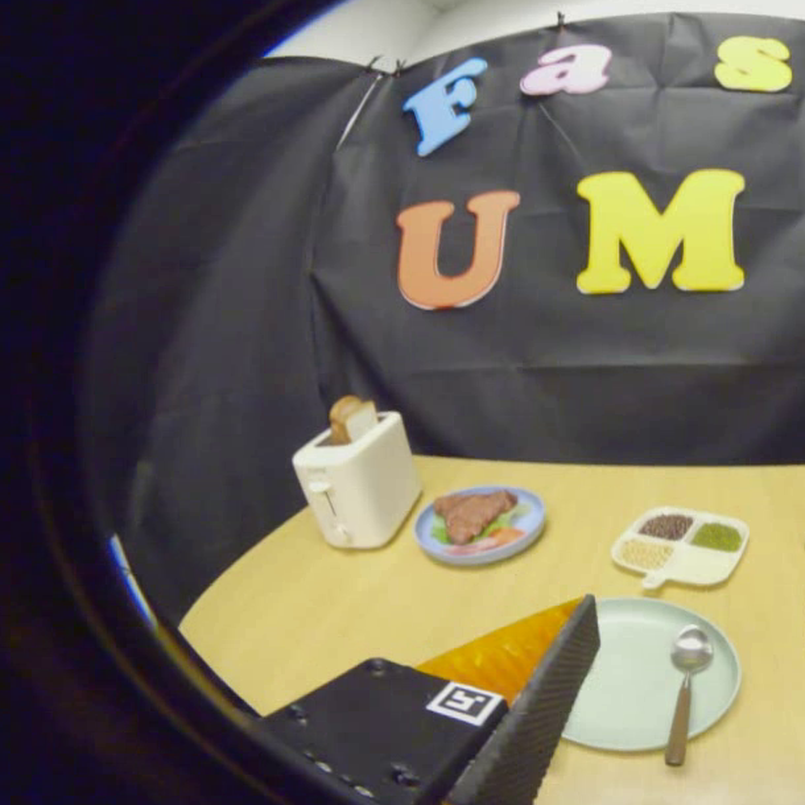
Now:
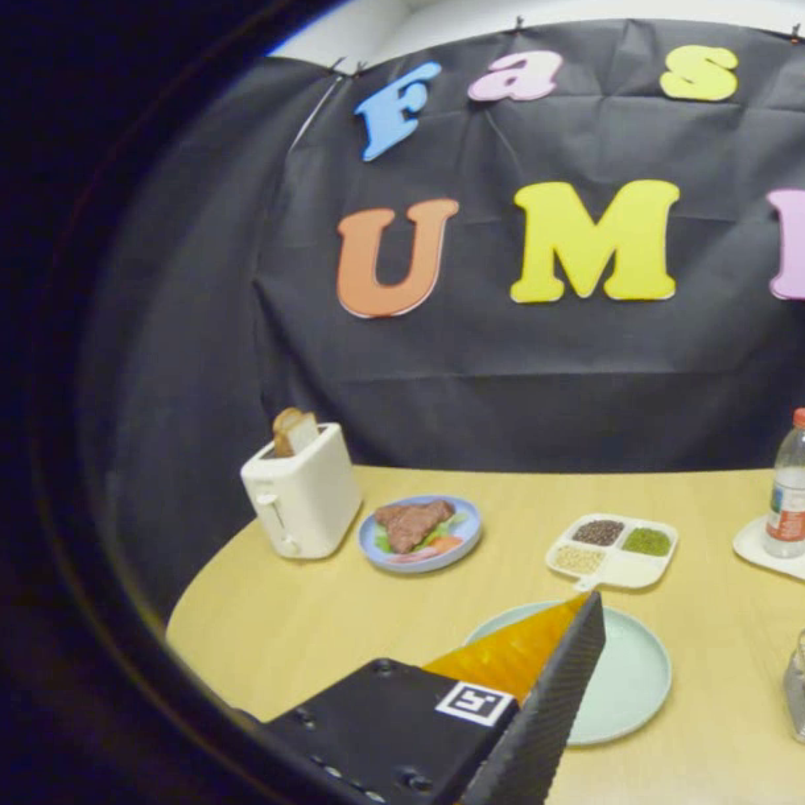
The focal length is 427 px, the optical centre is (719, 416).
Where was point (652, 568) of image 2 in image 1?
[722, 564]
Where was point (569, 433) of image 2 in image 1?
[638, 425]
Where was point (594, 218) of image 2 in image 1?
[659, 208]
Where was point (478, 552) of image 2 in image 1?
[540, 544]
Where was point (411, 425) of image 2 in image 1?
[474, 416]
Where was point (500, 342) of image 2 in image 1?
[566, 333]
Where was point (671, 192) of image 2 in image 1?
[736, 181]
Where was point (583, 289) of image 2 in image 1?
[651, 280]
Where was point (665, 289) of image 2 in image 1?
[734, 280]
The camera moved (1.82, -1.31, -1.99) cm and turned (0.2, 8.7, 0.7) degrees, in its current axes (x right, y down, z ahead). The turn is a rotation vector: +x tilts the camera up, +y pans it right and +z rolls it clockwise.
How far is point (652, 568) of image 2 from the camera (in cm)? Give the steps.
In image 1: (722, 564)
Lens distortion: too large to triangulate
Depth by eye ≈ 50.6 cm
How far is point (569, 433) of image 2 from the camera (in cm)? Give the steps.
In image 1: (638, 425)
Lens distortion: small
With the camera's turn undone = (638, 425) rotated by (-0.2, -8.7, -0.7) degrees = (568, 428)
Parallax in y = 428 − 433 = -5 px, too small to triangulate
Depth by eye ≈ 89.4 cm
